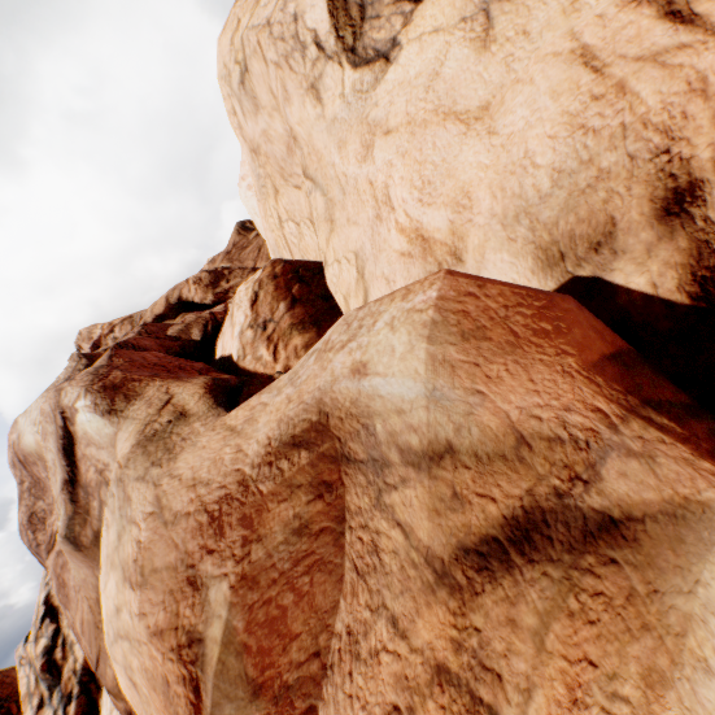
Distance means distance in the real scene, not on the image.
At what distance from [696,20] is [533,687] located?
19.3 feet

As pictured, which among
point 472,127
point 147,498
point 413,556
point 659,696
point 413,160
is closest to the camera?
point 659,696

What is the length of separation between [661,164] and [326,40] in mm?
7207

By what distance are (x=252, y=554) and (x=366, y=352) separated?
2360mm

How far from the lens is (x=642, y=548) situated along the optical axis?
2888mm

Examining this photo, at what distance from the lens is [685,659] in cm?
262

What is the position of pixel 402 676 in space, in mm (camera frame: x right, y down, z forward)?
(391, 2733, 3408)

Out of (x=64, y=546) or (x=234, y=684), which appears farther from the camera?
(x=64, y=546)

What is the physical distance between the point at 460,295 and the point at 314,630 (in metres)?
3.46

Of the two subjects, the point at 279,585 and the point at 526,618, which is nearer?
the point at 526,618

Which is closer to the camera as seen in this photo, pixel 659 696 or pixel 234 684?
pixel 659 696

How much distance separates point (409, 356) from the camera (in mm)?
3612

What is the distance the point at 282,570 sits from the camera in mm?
4126

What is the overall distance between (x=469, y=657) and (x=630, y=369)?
8.73 feet

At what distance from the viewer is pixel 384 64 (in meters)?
7.35

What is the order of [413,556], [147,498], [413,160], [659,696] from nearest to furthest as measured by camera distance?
[659,696] → [413,556] → [147,498] → [413,160]

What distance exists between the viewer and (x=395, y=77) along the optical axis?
7.06 meters

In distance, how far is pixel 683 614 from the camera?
2.70 meters

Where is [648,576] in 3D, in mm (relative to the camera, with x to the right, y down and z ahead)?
(2111, 1595, 2845)

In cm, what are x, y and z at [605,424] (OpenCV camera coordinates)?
(189, 52, 305)

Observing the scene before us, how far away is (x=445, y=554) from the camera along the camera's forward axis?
11.4ft

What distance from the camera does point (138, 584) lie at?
438 cm

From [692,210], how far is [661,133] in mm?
838
